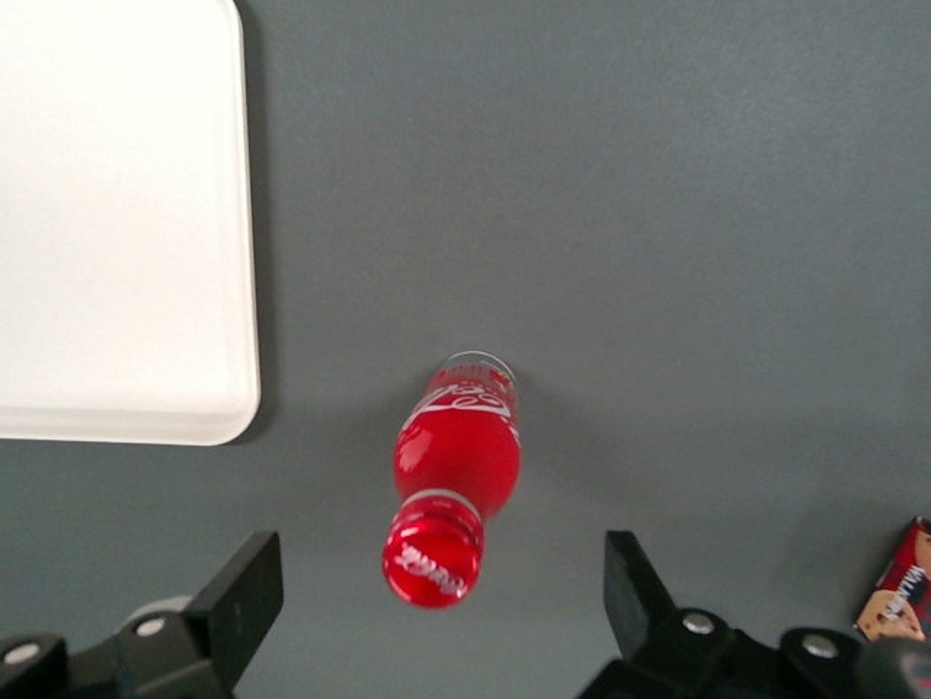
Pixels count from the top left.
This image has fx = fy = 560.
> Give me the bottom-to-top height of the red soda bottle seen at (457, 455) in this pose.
Approximately 0.183m
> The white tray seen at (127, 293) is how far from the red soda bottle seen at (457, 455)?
Approximately 0.248m
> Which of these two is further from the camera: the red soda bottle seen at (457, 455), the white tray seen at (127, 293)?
The white tray
